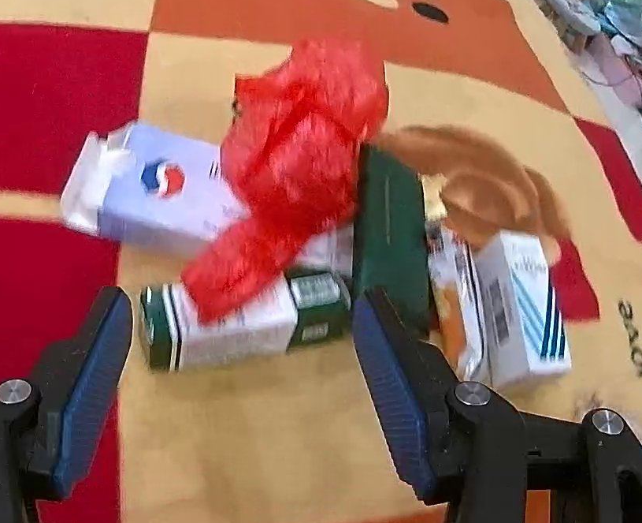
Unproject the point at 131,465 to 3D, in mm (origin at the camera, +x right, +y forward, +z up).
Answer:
(-61, 149, -73)

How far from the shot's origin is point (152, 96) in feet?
0.738

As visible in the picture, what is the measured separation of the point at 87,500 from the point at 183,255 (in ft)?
0.338

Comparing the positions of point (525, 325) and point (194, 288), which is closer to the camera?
point (194, 288)

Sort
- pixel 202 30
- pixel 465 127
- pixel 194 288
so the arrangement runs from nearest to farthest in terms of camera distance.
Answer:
pixel 194 288
pixel 202 30
pixel 465 127

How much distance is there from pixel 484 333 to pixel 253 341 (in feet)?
0.332

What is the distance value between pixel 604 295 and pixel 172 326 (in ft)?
0.839

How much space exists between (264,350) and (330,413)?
36 millimetres

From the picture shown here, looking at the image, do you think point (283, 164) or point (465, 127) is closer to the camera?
point (283, 164)

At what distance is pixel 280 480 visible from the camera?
0.541 ft

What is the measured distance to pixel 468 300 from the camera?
0.204 meters

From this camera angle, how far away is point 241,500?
0.157m

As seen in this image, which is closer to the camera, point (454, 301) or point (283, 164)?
point (283, 164)

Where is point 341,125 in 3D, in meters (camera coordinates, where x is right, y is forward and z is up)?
(0.008, 0.165, 0.047)

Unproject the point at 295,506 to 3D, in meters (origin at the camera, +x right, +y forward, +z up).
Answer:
(-0.006, 0.162, -0.090)

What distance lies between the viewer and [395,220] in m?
0.205

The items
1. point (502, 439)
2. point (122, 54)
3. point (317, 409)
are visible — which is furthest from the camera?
point (122, 54)

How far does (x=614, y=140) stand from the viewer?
14.65 inches

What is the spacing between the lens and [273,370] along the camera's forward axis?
0.184 m

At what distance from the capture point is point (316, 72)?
16.3cm

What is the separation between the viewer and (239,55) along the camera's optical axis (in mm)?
259

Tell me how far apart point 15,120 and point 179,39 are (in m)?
0.109

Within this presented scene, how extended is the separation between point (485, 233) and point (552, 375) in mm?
92
